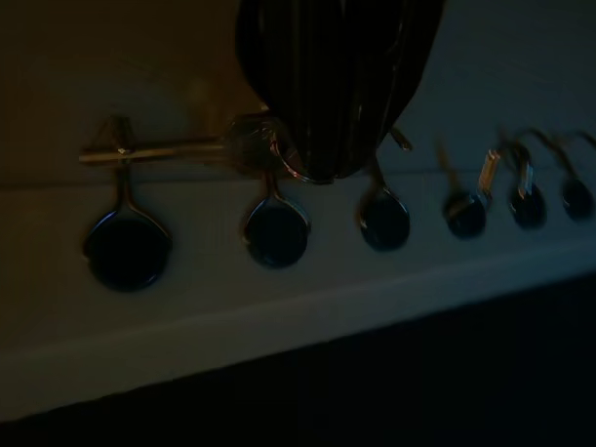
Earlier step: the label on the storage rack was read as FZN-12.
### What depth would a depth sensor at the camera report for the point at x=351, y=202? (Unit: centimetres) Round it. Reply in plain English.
The point at x=351, y=202 appears at a camera distance of 14 centimetres.

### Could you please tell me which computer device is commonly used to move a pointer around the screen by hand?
A mouse

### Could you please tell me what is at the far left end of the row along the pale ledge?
It is a dark, round disc with a thin metal piece curving around its top.

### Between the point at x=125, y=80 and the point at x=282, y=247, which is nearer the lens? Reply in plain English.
In this photo, of the point at x=282, y=247 and the point at x=125, y=80, the one closer to the camera is the point at x=125, y=80.

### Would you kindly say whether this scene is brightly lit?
No, the scene is quite dim.

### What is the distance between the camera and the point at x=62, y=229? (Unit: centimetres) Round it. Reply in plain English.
Measured from the camera, the point at x=62, y=229 is 10 centimetres away.

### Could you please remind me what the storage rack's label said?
FZN-12

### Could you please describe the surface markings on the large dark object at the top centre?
It has lengthwise lines or ridges running down it.

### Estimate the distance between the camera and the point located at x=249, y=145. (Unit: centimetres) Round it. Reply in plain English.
In camera coordinates, the point located at x=249, y=145 has a depth of 11 centimetres.

